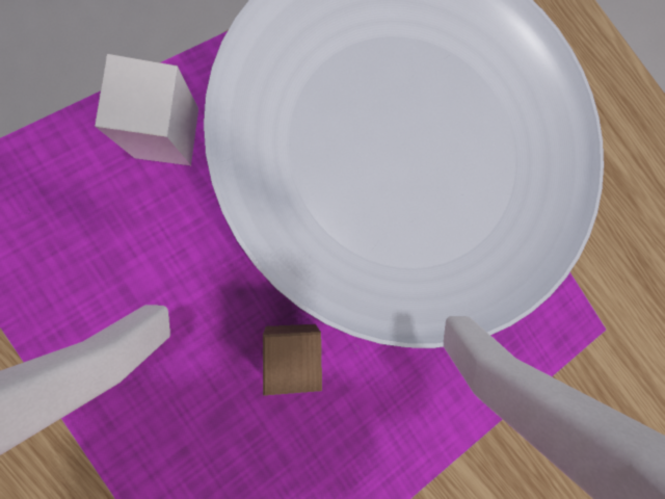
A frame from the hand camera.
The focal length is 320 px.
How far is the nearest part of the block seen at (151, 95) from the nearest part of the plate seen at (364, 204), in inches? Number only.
0.4
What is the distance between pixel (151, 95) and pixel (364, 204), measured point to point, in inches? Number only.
4.7
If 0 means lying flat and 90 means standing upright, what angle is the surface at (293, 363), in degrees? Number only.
0
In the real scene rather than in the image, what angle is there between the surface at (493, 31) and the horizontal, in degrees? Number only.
25
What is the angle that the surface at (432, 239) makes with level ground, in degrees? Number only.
0
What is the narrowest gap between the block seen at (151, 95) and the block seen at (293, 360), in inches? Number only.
3.9
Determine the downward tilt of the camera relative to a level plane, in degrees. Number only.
80
